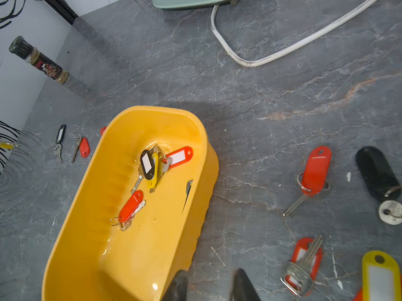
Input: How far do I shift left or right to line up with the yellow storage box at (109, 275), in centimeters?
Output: left 13.9 centimeters
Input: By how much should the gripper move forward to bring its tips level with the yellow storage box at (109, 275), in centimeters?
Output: about 10.5 centimeters
